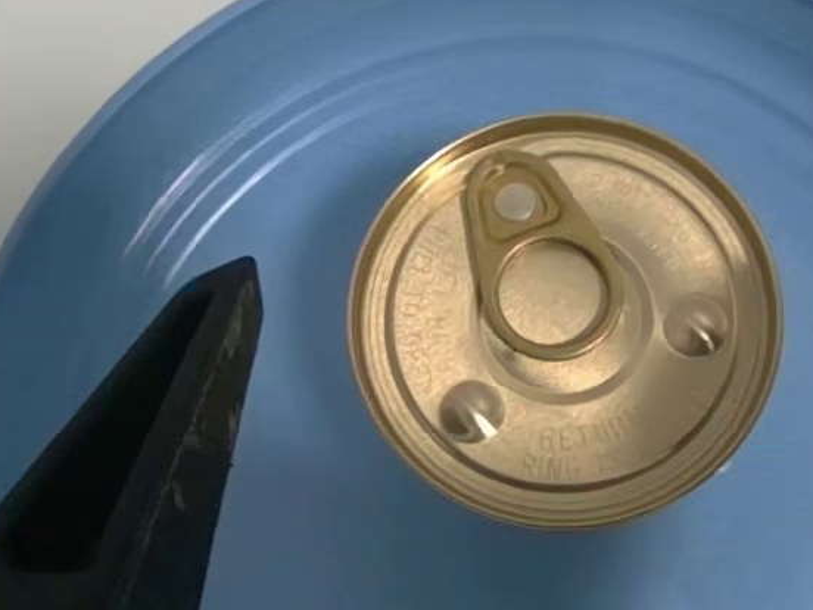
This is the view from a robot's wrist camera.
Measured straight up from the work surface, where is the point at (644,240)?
About 44 millimetres
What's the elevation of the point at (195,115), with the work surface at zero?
About 22 millimetres
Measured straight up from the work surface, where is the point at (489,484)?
About 43 millimetres
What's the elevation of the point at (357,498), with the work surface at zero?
About 0 millimetres
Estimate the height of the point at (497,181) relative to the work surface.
About 45 millimetres
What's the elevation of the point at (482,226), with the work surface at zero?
About 46 millimetres
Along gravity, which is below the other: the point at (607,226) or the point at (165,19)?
The point at (165,19)
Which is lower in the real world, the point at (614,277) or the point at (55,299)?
The point at (55,299)
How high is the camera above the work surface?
About 189 millimetres
